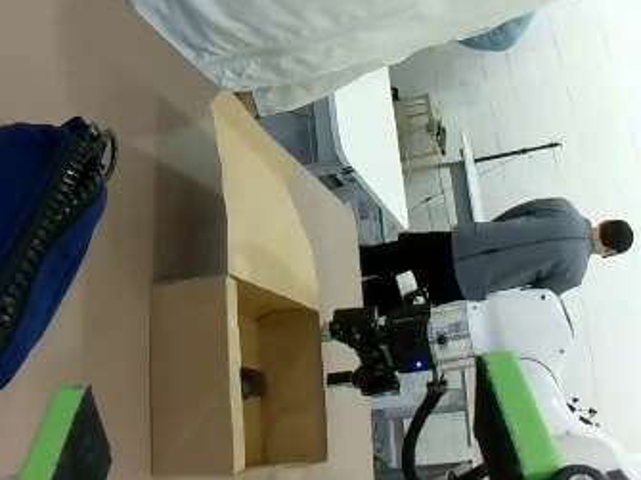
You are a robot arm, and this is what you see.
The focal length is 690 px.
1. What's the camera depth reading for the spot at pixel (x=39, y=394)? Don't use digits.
Forty-eight centimetres.
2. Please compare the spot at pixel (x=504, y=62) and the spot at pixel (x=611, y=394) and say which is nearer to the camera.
The spot at pixel (x=611, y=394).
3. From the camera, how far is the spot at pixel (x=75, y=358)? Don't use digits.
Fifty-three centimetres.
